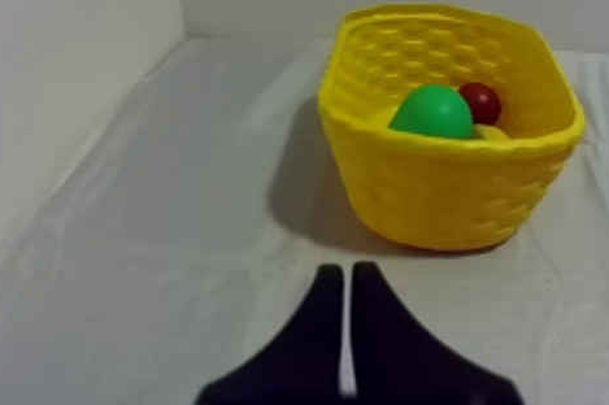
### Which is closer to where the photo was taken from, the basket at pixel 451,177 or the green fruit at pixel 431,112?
the basket

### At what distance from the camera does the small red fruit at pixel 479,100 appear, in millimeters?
465 mm

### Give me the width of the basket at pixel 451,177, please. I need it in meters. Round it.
0.18 m

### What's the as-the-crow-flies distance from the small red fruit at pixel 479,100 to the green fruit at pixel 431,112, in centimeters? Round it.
8 cm

